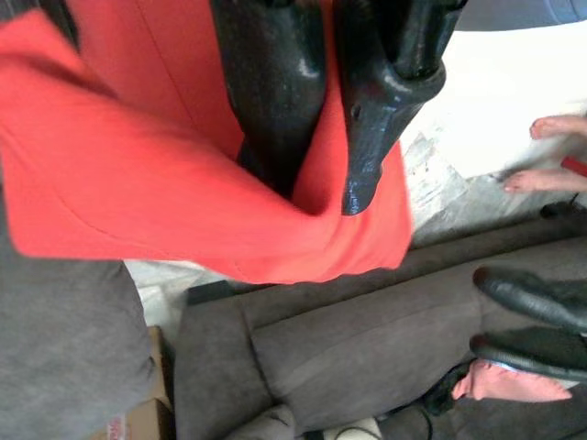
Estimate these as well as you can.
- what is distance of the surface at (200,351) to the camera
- Relative to the camera, the surface at (200,351) sits at a depth of 96.0 centimeters.
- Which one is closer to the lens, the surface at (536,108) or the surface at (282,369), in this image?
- Of the surface at (536,108) and the surface at (282,369), nearest the camera position is the surface at (282,369).
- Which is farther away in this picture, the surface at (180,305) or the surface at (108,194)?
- Between the surface at (180,305) and the surface at (108,194), the more distant from the lens is the surface at (180,305).
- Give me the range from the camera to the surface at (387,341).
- The camera depth at the surface at (387,341) is 101.0 centimeters.
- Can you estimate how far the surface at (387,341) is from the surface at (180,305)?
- Straight-line distance, the surface at (180,305) to the surface at (387,341): 64.6 centimeters.
